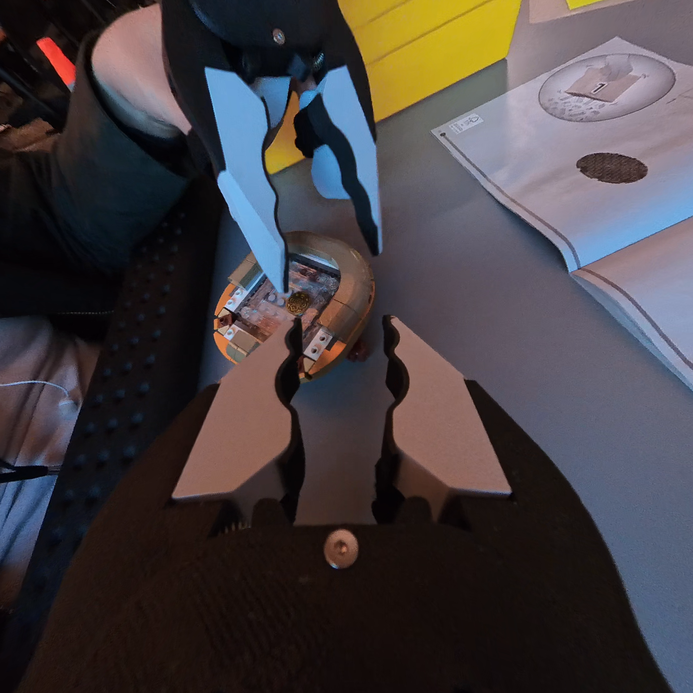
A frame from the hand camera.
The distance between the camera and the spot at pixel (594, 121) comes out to 8.9 in.
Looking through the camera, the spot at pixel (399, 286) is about 8.4 in away.
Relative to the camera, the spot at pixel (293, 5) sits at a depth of 5.4 in.
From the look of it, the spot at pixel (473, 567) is 1.9 in from the camera.
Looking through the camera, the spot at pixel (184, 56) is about 4.8 in away.
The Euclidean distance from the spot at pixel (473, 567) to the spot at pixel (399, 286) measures 7.2 in.
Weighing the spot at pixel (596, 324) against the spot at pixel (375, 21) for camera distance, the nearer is the spot at pixel (596, 324).
